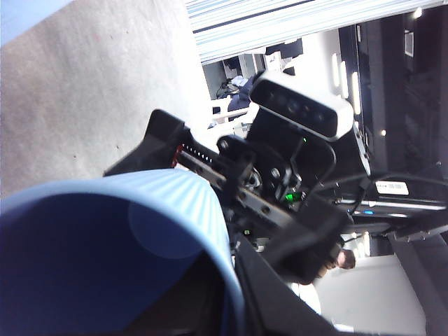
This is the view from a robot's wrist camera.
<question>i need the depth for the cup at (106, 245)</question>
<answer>Depth: 14.0 centimeters.</answer>
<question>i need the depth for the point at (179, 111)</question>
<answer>Depth: 64.1 centimeters.</answer>
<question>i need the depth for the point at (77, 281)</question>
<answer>Depth: 12.3 centimeters.</answer>
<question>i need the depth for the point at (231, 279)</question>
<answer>Depth: 8.0 centimeters.</answer>
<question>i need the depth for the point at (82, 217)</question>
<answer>Depth: 12.0 centimeters.</answer>
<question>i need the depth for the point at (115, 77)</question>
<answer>Depth: 42.5 centimeters.</answer>
